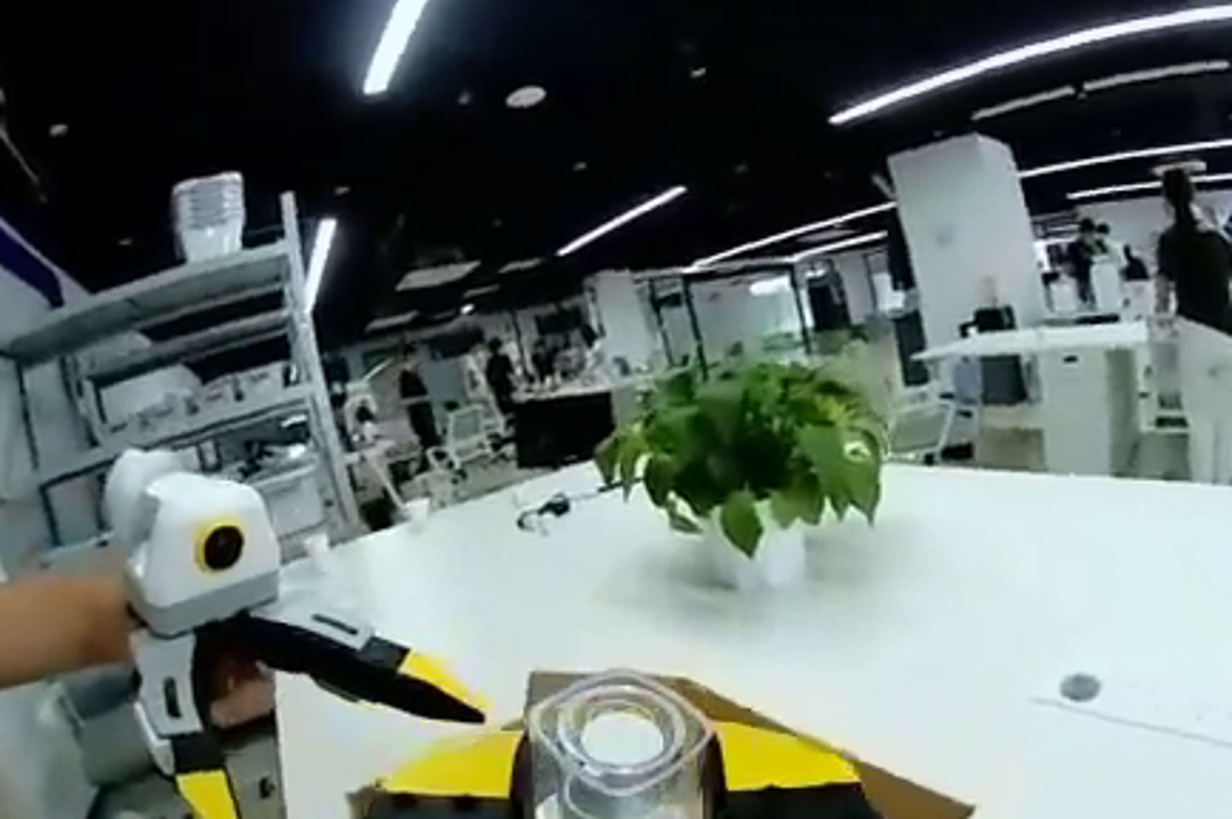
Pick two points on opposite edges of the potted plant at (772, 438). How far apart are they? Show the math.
Physical size ≈ 26.9 cm
Edge pixels: (693, 534), (827, 372)
Size in pixels = √((827 − 693)² + (534 − 372)²) = 210 px
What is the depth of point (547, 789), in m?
0.097
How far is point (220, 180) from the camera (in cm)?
180.7
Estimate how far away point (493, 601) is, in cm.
93.3
